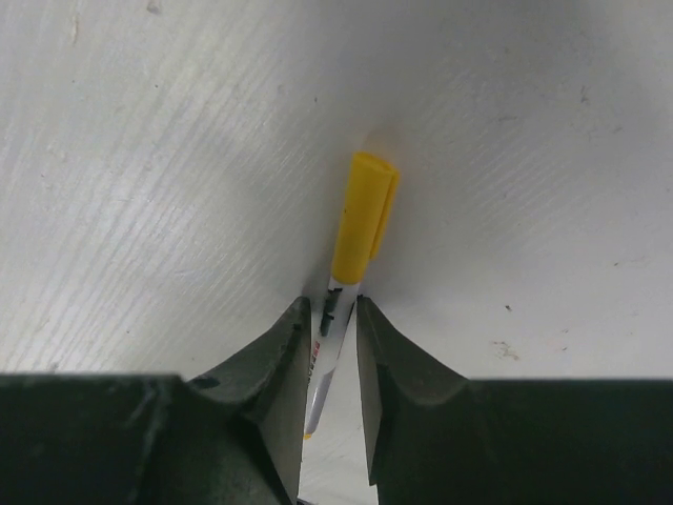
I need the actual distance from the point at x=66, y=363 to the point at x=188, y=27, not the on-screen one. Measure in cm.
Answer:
15.1
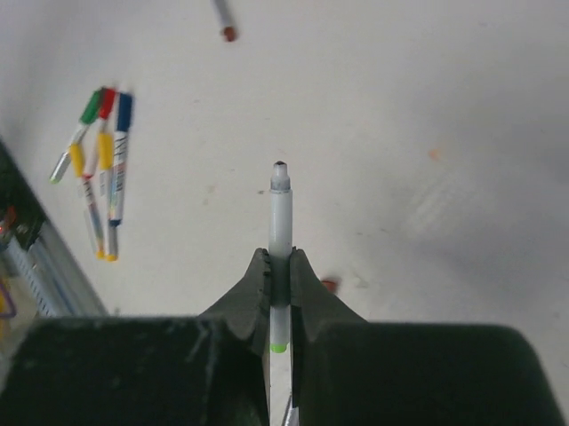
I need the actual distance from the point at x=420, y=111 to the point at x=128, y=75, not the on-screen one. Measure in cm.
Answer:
30.1
